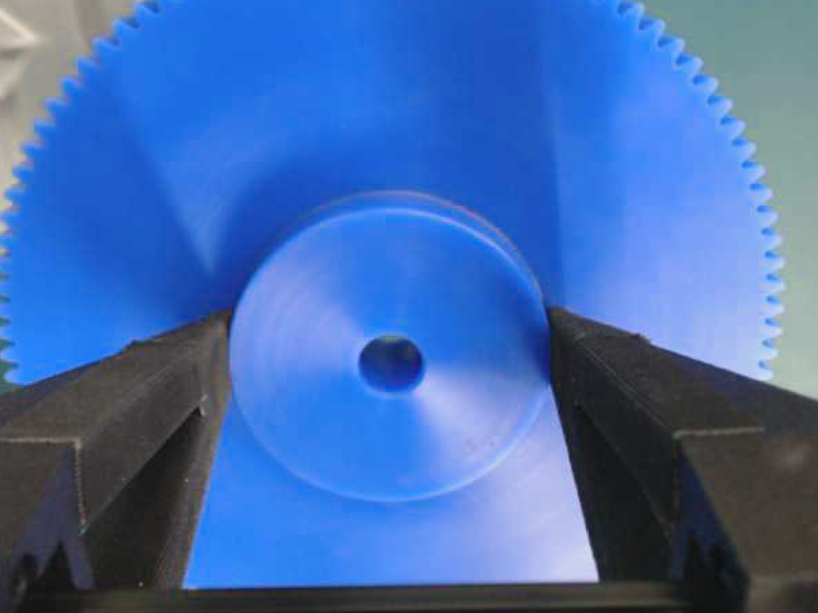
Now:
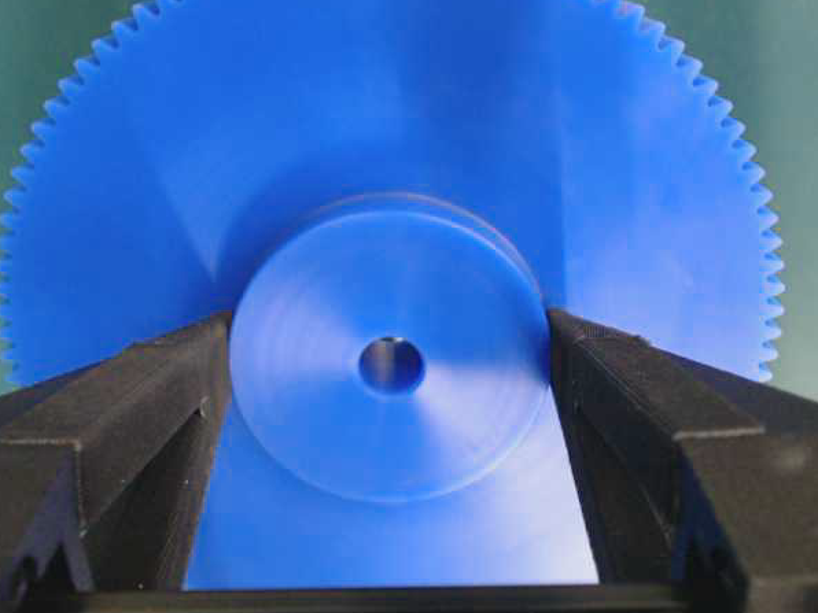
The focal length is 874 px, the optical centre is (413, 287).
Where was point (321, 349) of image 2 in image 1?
moved
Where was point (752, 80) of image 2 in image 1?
out of view
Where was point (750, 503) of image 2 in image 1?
on the gripper
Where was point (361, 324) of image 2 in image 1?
moved
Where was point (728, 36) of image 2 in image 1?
out of view
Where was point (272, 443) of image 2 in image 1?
moved
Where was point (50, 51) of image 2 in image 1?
out of view
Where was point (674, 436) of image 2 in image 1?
on the gripper
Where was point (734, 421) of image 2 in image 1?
on the gripper
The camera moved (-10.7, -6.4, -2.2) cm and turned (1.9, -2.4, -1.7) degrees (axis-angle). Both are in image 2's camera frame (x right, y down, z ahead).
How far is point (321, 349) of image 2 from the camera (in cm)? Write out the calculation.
Same point in image 1: it moved, so can't triangulate
Depth by eye ~ 16.4 cm
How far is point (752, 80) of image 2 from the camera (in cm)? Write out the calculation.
Same point in image 1: out of view, so can't triangulate
Depth by eye ~ 26.7 cm
